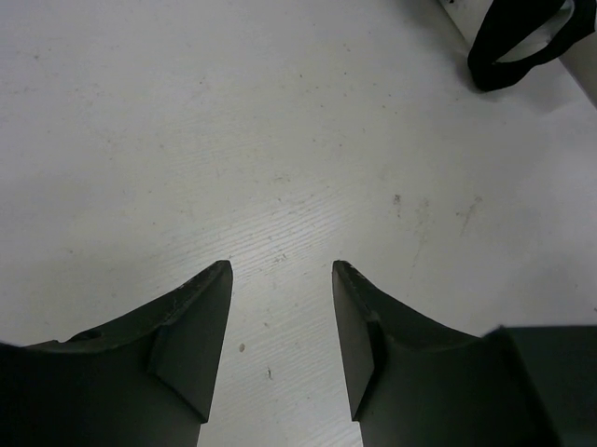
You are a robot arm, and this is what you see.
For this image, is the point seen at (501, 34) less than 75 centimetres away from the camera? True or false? true
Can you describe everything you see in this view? My two dark gripper fingers reach in from the bottom, with nothing held between them, above a pale surface. In the top right corner there is a black, strap-like loop next to something white, both cut off by the edge of the photo. The rest of the surface is clear.
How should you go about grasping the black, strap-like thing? Move toward the top right to see all of it first, then close your fingers gently around one part of the loop.
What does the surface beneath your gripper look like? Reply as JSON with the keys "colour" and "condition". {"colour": "pale grey or off-white", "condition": "scuffed, with small dark marks"}
